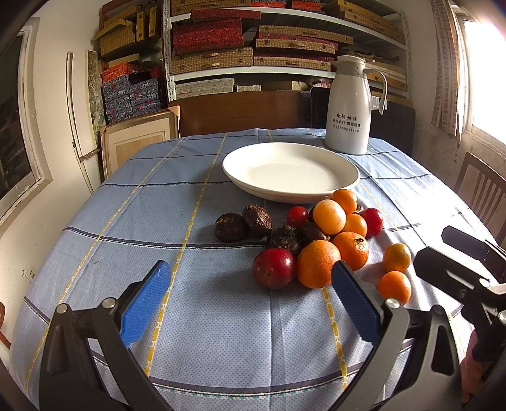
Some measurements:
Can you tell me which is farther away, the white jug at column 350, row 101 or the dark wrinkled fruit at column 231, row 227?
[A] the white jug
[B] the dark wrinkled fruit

[A] the white jug

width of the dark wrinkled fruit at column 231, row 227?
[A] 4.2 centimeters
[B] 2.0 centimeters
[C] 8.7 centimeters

[A] 4.2 centimeters

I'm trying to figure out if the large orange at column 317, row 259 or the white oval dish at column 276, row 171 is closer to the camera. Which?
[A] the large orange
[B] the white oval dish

[A] the large orange

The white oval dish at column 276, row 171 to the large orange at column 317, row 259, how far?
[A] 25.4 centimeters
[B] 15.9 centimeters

[A] 25.4 centimeters

